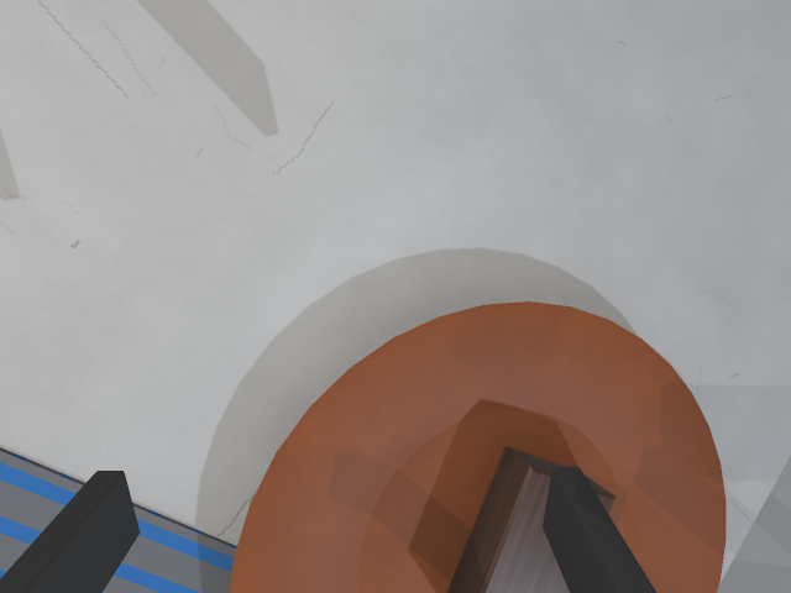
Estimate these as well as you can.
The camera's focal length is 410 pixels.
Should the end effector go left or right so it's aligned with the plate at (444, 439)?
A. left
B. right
B
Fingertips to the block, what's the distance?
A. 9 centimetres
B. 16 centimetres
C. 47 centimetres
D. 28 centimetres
A
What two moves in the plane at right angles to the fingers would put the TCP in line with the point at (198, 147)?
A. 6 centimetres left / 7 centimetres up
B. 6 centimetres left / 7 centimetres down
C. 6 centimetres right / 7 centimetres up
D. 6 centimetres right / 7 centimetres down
A
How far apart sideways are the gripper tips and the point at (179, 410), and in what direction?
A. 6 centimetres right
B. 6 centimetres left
B
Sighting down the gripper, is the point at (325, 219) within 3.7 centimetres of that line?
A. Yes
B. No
B
